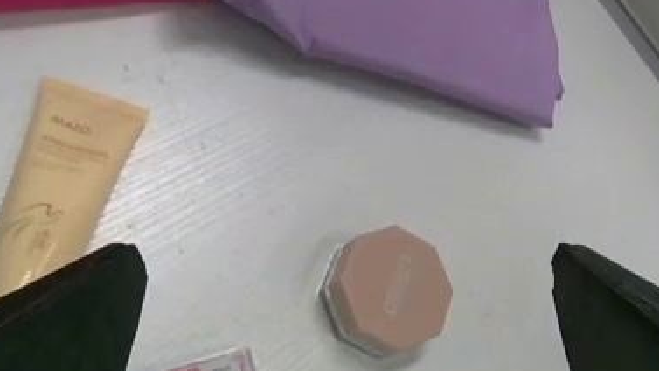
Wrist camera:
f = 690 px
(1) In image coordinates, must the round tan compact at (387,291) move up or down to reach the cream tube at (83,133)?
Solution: Up.
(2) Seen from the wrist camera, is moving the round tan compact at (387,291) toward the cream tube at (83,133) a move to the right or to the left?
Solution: Left.
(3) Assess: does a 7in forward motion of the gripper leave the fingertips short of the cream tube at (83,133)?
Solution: No.
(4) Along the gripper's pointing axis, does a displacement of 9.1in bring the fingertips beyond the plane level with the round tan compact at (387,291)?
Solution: Yes.
